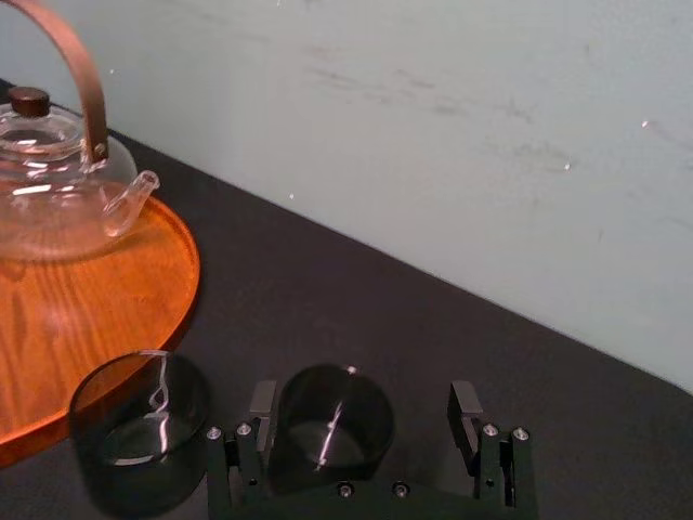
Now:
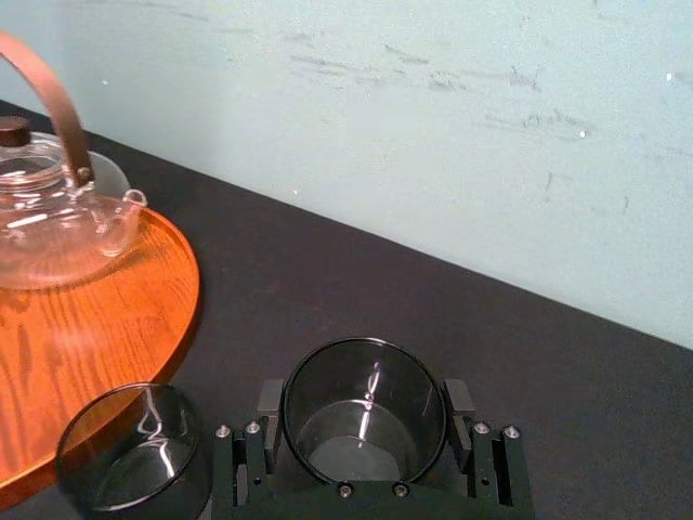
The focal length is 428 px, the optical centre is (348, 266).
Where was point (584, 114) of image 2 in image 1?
[570, 149]
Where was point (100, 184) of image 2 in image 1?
[109, 166]
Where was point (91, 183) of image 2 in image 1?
[104, 161]
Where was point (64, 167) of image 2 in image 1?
[81, 141]
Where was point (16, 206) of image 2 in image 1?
[24, 174]
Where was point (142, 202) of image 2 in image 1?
[154, 183]
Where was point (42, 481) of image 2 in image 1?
[38, 444]
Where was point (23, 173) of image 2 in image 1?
[36, 143]
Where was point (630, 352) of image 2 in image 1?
[596, 371]
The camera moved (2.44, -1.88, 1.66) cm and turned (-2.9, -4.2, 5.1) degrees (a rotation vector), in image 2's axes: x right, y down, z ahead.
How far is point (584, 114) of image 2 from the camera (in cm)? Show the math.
Match in image 1: (570, 149)
Lens distortion: small
Without the rotation = (570, 149) rotated by (2.9, 4.2, -5.1) degrees = (602, 98)
Disparity in x = 602 - 584 = 18 px
Pixels from centre = 602 - 348 = 254 px
Depth = (focal length * move right - pixels from centre * move ahead) / disparity = (428 * 2.44 - 254 * 1.66) / 18 = (1044.32 - 421.64) / 18 = 622.68 / 18 = 34.6 cm
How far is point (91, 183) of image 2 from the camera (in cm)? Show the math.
Match in image 1: (104, 161)
Lens distortion: small
Without the rotation = (104, 161) rotated by (2.9, 4.2, -5.1) degrees = (132, 163)
Disparity in x = 132 - 91 = 41 px
Pixels from centre = 132 - 348 = -216 px
Depth = (focal length * move right - pixels from centre * move ahead) / disparity = (428 * 2.44 - (-216) * 1.66) / 41 = (1044.32 - (-358.56)) / 41 = 1402.88 / 41 = 34.2 cm
